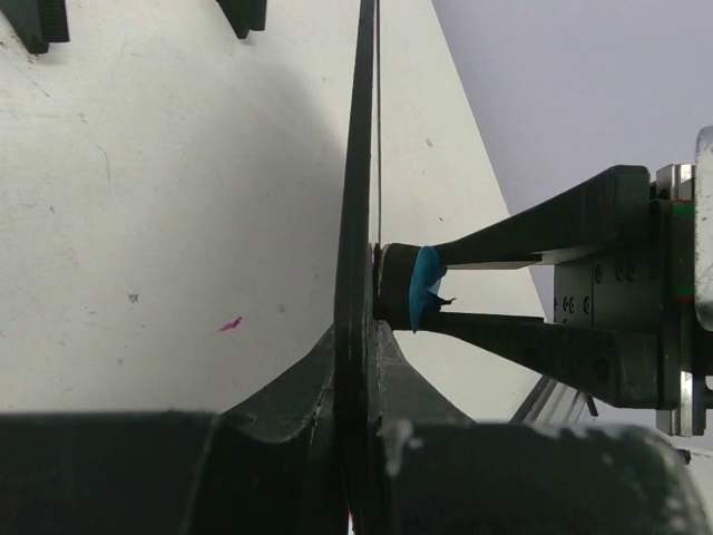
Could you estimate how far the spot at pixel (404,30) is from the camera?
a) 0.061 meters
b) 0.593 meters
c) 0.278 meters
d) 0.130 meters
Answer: b)
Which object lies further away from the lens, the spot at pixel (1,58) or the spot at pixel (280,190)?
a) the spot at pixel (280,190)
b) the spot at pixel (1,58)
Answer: a)
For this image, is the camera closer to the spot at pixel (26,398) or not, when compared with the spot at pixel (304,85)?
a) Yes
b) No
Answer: a)
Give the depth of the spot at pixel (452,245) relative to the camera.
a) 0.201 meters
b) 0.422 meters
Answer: a)
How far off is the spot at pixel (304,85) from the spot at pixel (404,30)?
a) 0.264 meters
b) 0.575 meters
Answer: a)
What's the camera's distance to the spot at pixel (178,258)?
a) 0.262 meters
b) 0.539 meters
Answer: a)
